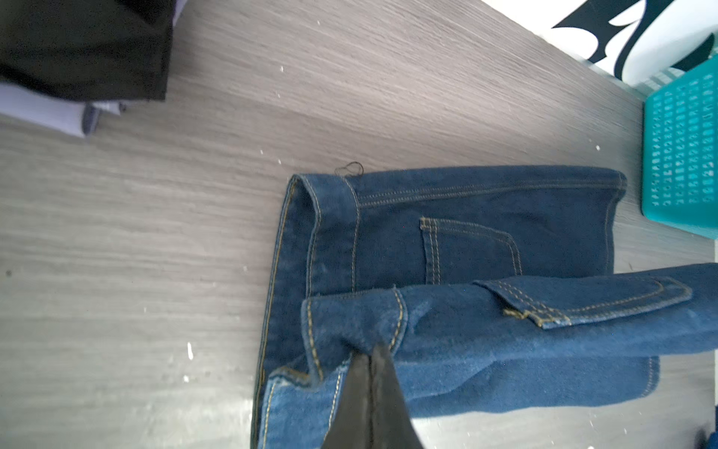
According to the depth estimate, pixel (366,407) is 7 cm from the camera.
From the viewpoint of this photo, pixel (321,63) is 22 cm away.
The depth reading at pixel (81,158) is 16 cm.
